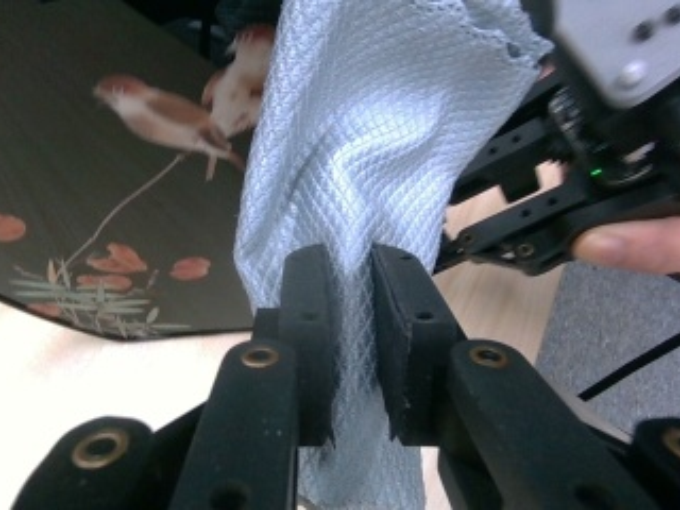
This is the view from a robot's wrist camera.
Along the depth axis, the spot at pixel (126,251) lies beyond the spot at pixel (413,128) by 0.071 m.
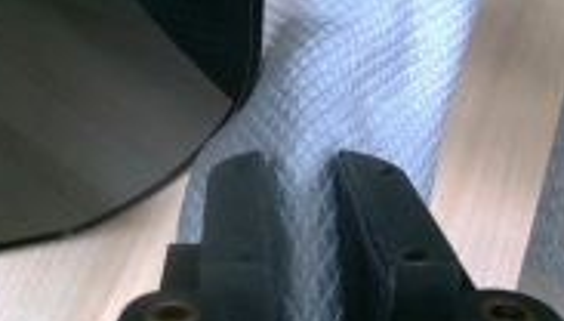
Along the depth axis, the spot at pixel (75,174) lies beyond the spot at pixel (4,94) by 0.040 m.
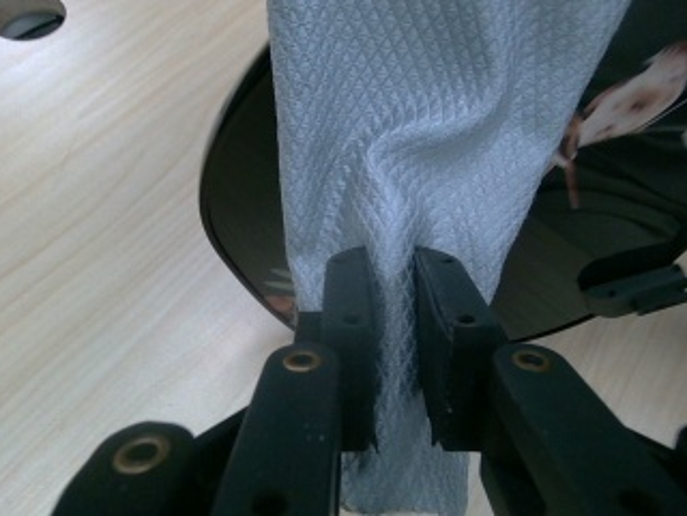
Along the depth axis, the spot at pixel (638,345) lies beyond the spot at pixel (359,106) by 0.196 m.
